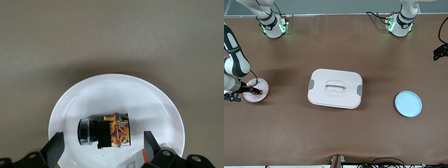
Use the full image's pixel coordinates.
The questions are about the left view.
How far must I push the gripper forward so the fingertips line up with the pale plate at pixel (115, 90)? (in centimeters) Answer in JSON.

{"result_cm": 2.5}

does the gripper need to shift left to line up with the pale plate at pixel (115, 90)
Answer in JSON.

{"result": false}

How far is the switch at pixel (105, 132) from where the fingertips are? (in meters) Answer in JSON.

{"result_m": 0.007}

